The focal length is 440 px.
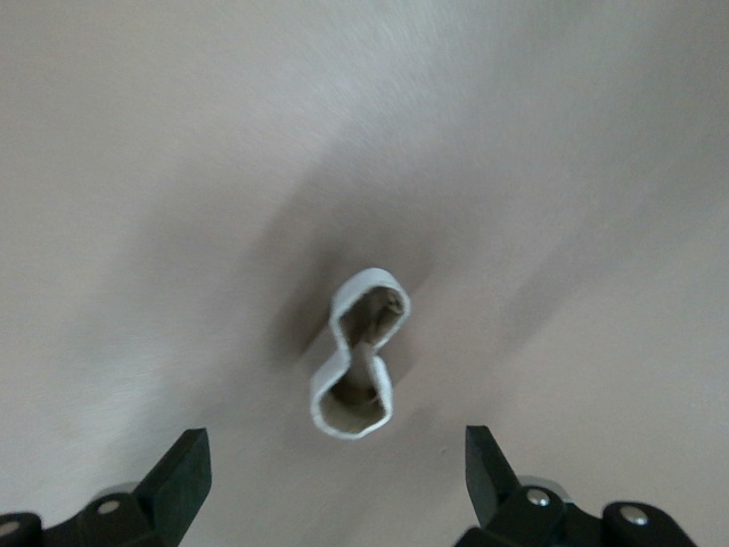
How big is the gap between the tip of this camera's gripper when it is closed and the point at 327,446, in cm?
3.4

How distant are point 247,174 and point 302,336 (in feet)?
0.220

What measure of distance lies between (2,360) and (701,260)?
0.944ft

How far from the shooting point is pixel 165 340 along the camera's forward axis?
178 mm

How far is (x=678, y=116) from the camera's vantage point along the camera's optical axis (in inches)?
6.48

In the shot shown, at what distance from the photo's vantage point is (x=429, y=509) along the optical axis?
0.666 feet

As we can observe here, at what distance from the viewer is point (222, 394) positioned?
0.185 meters

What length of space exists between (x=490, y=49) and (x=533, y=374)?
0.130m

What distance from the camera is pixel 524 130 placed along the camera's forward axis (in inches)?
6.45

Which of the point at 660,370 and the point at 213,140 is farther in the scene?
the point at 660,370

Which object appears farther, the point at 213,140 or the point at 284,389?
the point at 284,389

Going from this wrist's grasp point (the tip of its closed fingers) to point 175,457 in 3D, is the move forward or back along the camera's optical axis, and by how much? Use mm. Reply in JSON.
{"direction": "back", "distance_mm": 36}

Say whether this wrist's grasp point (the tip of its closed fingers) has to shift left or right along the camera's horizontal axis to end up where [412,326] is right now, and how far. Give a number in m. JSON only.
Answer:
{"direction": "right", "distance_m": 0.029}

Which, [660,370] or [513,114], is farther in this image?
[660,370]

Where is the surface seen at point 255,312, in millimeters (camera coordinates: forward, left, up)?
(177, 45, -15)

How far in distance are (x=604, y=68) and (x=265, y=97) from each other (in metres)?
0.123

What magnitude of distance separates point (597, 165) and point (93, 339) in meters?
0.210

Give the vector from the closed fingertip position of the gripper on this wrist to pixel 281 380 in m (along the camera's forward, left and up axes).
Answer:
(0.021, 0.025, 0.016)

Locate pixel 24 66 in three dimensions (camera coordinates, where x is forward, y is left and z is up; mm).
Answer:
(151, 119, 72)

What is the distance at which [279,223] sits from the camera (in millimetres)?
169

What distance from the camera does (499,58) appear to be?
157 millimetres

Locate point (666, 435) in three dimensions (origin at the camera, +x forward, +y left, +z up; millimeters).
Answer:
(198, -136, -73)

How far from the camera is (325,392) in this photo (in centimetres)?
18.2

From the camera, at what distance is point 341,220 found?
0.556ft

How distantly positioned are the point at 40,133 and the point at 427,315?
15.9 centimetres
